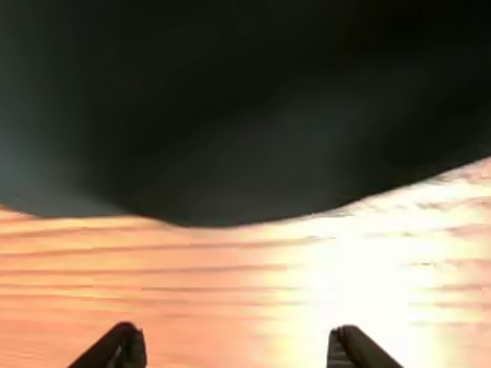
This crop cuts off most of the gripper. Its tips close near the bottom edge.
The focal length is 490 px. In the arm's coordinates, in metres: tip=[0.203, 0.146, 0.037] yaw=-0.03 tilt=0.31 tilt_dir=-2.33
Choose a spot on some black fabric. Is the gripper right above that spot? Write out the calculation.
Black fabric: pixel (189, 63)
Spot straight below the gripper: (272, 191)
Offset right in the image: about -0.022 m
Offset up in the image: about 0.034 m
Image right, in the arm's axes = (cos(yaw), sin(yaw)) = (cos(-0.03), sin(-0.03)) = (1.000, -0.030)
Image up, in the arm's axes = (-sin(yaw), cos(yaw)) = (0.030, 1.000)
Move = offset right * image right + offset up * image up = -0.022 * (1.000, -0.030) + 0.034 * (0.030, 1.000) = (-0.021, 0.035) m
Goal = tip + move = (0.203, 0.146) + (-0.021, 0.035) = (0.182, 0.181) m
Distance to move = sqrt((-0.021)^2 + 0.035^2) = 0.041 m
Lined up (within 0.02 m)? 0.041 >= 0.02, so no
